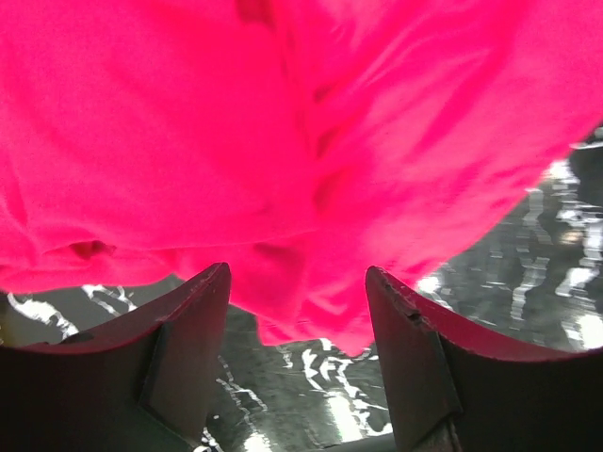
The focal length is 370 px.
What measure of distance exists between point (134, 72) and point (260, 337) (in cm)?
17.0

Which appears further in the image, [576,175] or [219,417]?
[219,417]

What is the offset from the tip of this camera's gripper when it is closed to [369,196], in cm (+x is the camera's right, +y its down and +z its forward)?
(4.0, -3.8, 5.9)

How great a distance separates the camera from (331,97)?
0.611 feet

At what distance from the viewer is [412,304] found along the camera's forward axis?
0.340ft

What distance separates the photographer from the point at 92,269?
0.23 meters

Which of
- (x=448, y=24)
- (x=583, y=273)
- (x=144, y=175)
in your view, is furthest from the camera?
(x=583, y=273)

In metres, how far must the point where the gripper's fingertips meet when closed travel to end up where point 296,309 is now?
0.08

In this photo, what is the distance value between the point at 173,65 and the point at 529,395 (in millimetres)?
185

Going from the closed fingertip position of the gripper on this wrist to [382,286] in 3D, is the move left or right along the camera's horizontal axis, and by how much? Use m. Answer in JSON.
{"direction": "right", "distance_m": 0.029}

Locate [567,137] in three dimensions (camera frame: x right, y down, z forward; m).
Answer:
(0.143, -0.050, 0.196)

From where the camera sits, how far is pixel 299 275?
0.22 m

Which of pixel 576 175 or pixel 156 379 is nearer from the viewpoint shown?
pixel 156 379

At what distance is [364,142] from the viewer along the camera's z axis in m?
0.20

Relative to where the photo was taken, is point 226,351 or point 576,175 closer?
point 576,175

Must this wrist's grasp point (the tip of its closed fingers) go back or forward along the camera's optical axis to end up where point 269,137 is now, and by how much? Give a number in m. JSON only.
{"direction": "forward", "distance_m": 0.045}

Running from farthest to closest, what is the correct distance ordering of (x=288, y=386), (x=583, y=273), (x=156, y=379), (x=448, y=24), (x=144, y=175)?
(x=288, y=386) > (x=583, y=273) > (x=144, y=175) > (x=448, y=24) > (x=156, y=379)

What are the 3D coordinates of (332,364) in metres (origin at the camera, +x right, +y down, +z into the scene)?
(0.020, 0.093, 0.251)

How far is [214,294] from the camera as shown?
0.13 m

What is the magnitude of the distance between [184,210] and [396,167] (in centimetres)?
12.1

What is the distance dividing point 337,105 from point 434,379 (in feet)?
0.48

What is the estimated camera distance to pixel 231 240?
0.708ft

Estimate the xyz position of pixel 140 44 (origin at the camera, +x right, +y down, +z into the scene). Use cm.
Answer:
(-7.5, -8.5, 16.7)

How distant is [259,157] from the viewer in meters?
0.20

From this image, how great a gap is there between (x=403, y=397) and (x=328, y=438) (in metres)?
0.20

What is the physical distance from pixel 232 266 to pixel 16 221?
4.87 inches

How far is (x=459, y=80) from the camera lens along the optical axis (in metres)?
0.18
